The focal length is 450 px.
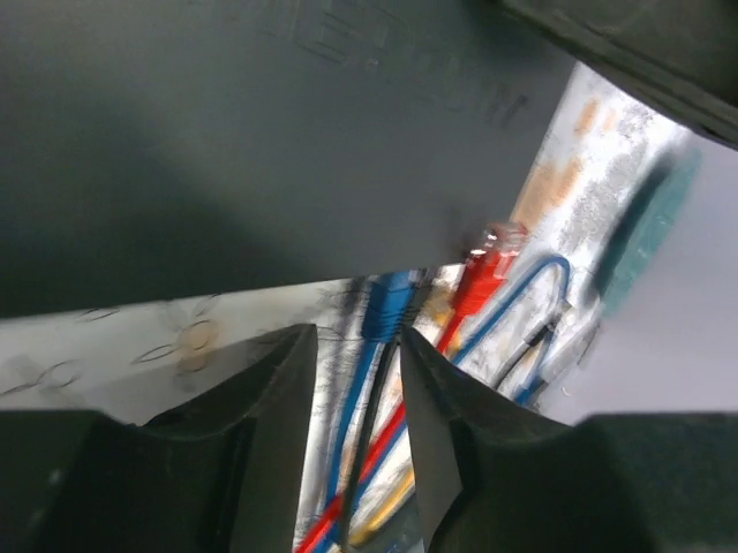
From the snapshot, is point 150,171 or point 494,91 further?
point 494,91

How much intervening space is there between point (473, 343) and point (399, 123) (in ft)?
0.609

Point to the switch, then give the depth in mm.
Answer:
(231, 138), 70 mm

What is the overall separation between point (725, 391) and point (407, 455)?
515mm

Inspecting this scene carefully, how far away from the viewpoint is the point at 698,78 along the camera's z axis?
9.7 centimetres

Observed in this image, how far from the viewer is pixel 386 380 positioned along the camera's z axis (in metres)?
0.175

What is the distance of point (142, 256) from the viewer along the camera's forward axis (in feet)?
0.225

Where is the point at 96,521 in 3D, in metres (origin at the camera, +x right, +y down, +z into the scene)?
(-0.021, 0.019, 0.035)

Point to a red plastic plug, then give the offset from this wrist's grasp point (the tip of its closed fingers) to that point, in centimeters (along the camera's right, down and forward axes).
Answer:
(490, 259), offset (4.4, -2.5, -0.3)

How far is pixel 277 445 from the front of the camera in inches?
3.51

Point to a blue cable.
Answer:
(338, 444)

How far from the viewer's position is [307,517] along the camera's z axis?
0.727ft

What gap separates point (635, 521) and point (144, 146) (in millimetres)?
67

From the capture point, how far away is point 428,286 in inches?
6.51

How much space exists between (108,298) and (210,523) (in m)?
0.036

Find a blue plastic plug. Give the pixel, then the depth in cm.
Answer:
(392,302), 15.0 cm

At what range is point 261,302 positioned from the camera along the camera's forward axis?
5.07 inches

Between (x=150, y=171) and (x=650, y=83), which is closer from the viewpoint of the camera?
(x=150, y=171)

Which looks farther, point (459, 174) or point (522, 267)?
point (522, 267)

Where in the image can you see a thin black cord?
(359, 460)

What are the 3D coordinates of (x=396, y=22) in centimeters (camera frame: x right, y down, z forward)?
(0.7, -4.8, 8.3)

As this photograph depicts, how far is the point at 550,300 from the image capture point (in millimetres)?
380
